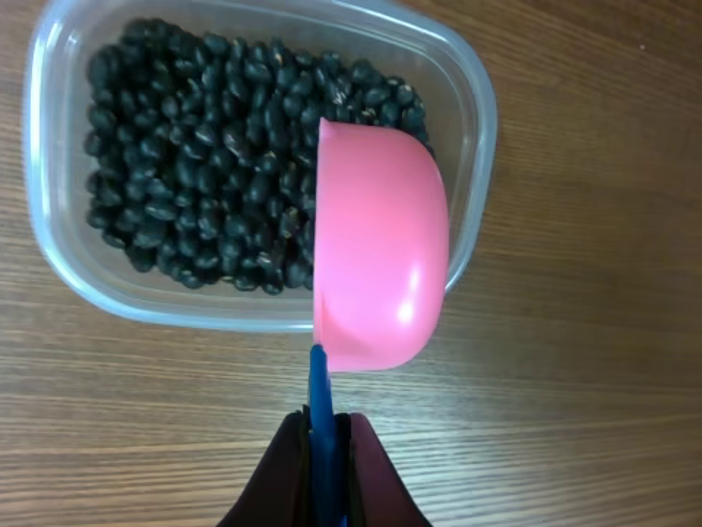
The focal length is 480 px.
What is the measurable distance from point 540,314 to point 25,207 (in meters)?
0.298

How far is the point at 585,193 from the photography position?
1.001 feet

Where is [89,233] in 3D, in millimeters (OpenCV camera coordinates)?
(-90, -10, 159)

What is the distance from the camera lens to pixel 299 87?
182mm

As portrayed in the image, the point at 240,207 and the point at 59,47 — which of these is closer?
the point at 59,47

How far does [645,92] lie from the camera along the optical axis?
0.300 meters

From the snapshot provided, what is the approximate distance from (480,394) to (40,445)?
0.258m

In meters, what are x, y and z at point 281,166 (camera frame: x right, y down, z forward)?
(-0.027, -0.037, 0.179)

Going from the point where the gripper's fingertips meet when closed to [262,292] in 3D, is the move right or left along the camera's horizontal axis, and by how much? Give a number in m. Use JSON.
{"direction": "left", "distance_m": 0.030}

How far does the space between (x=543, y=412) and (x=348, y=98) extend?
0.883 ft

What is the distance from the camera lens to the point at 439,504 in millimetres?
334

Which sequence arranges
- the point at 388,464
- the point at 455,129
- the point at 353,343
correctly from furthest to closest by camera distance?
1. the point at 455,129
2. the point at 353,343
3. the point at 388,464

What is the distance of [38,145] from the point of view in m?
0.136

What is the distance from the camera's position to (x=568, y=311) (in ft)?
1.071

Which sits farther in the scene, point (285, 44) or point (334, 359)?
point (285, 44)

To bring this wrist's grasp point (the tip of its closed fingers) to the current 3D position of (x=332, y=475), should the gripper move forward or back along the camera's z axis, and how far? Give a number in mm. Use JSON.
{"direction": "back", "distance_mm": 18}

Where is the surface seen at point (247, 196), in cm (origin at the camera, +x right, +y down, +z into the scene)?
(-3.9, -2.5, 17.6)

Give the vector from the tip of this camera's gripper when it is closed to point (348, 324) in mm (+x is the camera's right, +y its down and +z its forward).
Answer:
(4, -20, 20)

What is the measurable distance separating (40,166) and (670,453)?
0.492 metres

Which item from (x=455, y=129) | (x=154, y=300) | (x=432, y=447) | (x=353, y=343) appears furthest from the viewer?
(x=432, y=447)

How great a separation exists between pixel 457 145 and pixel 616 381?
26.5 centimetres

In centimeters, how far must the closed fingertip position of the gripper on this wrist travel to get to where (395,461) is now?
23.7

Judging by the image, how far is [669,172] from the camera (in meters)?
0.325

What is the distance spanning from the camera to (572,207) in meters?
0.304

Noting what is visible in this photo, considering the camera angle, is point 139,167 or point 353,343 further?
point 139,167

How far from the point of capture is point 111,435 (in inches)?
9.42
